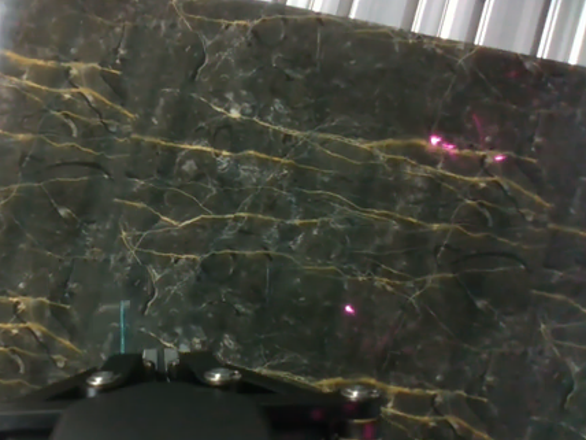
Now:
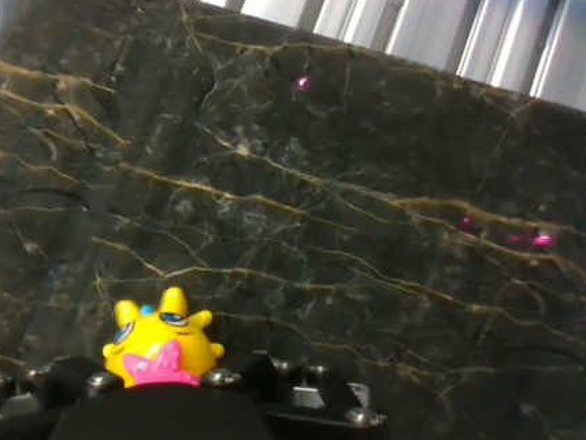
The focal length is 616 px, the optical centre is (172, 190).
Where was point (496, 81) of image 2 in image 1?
[445, 32]
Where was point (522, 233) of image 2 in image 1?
[471, 161]
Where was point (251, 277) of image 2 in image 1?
[250, 219]
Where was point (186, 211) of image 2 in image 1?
[191, 170]
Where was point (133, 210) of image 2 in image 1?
[147, 173]
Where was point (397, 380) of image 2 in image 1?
[374, 290]
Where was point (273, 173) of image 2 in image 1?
[261, 131]
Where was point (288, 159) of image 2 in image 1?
[273, 118]
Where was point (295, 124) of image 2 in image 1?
[277, 86]
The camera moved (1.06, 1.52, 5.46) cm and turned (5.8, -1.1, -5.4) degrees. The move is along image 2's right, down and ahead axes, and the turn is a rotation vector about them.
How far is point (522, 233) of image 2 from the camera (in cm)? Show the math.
Match in image 1: (471, 161)
Lens distortion: small
Corrected for the turn = (471, 161) rotated by (-5.8, 1.1, 5.4) degrees = (485, 253)
Disparity in x = 485 - 522 = -37 px
Pixels from centre = 485 - 172 = 313 px
Depth = (focal length * move right - pixels from centre * move ahead) / disparity = (616 * 1.06 - 313 * 5.46) / (-37) = (652.96 - 1708.98) / (-37) = -1056.02 / (-37) = 28.5 cm
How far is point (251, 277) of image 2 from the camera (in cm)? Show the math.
Match in image 1: (250, 219)
Lens distortion: small
Corrected for the turn = (250, 219) rotated by (-5.8, 1.1, 5.4) degrees = (257, 290)
Disparity in y = 290 - 277 = 13 px
Pixels from centre = 290 - 190 = 100 px
Depth = (focal length * move down - pixels from centre * move ahead) / disparity = (616 * 1.52 - 100 * 5.46) / 13 = (936.32 - 546) / 13 = 390.32 / 13 = 30.0 cm
